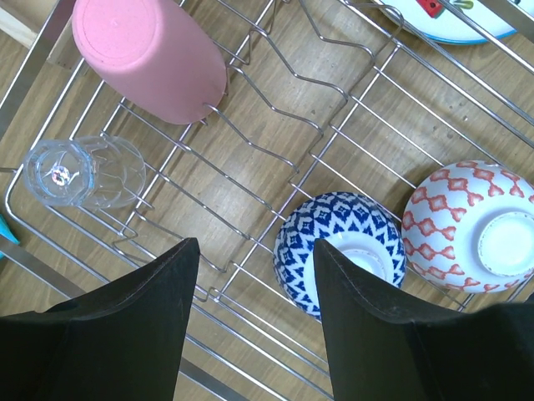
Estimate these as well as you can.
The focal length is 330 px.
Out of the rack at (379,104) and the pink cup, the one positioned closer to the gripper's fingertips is the pink cup.
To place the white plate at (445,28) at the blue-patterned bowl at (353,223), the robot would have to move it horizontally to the left in the image.
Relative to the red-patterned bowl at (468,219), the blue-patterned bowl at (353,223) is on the left in the image.
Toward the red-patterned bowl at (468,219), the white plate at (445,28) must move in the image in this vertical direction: down.
